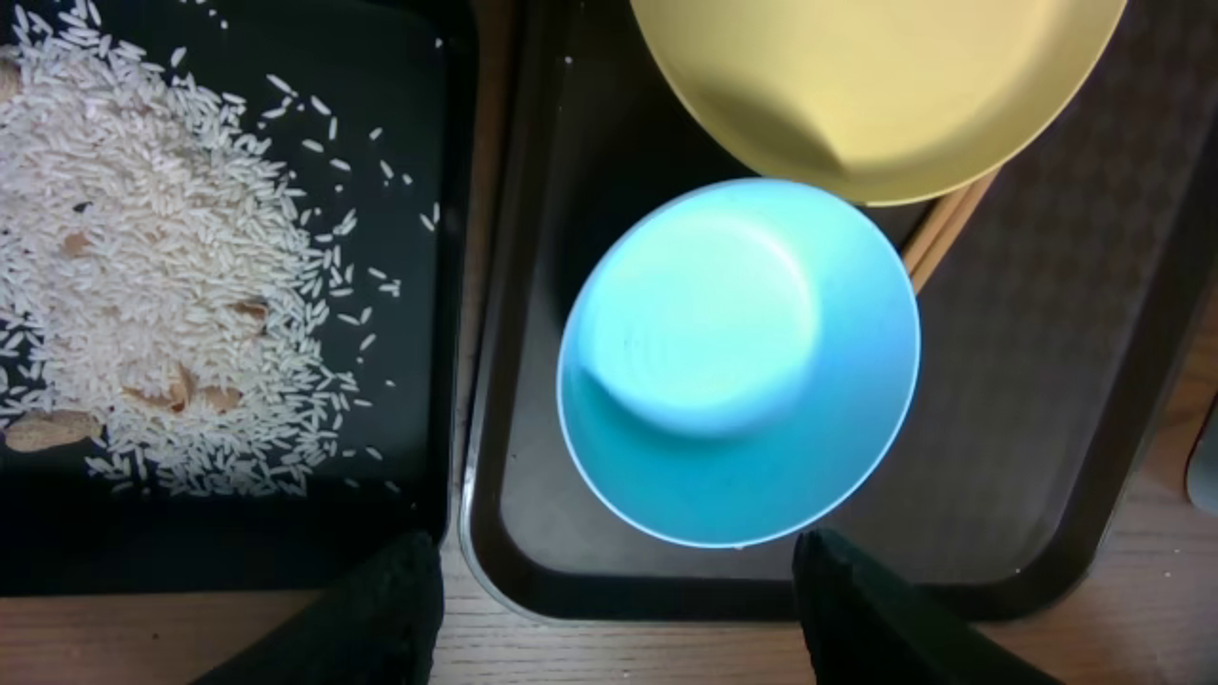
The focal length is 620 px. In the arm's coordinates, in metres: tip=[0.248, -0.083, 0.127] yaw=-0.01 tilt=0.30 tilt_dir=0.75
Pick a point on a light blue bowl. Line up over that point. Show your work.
Light blue bowl: pixel (743, 339)
Going straight down, the gripper lands at: (528, 345)
Gap right in the image ≈ 0.082 m
Gap up in the image ≈ -0.001 m
Image right, in the arm's axes = (cos(yaw), sin(yaw)) = (cos(-0.01), sin(-0.01)) = (1.000, -0.010)
Image up, in the arm's axes = (-sin(yaw), cos(yaw)) = (0.010, 1.000)
Move = gap right × image right + gap up × image up = 0.082 × (1.000, -0.010) + (-0.001) × (0.010, 1.000) = (0.082, -0.002) m
Goal = tip + move = (0.248, -0.083) + (0.082, -0.002) = (0.330, -0.085) m
Distance to move = √(0.082² + (-0.002)²) = 0.082 m
Lined up to begin with (within 0.02 m)? 0.082 ≥ 0.02, so no
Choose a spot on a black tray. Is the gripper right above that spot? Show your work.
Black tray: pixel (1059, 301)
Going straight down, the gripper lands at: (528, 345)
Gap right in the image ≈ 0.230 m
Gap up in the image ≈ 0.009 m
Image right, in the arm's axes = (cos(yaw), sin(yaw)) = (cos(-0.01), sin(-0.01)) = (1.000, -0.010)
Image up, in the arm's axes = (-sin(yaw), cos(yaw)) = (0.010, 1.000)
Move = gap right × image right + gap up × image up = 0.230 × (1.000, -0.010) + 0.009 × (0.010, 1.000) = (0.230, 0.007) m
Goal = tip + move = (0.248, -0.083) + (0.230, 0.007) = (0.478, -0.076) m
Distance to move = √(0.230² + 0.007²) = 0.230 m
Lined up (within 0.02 m)? 0.230 ≥ 0.02, so no
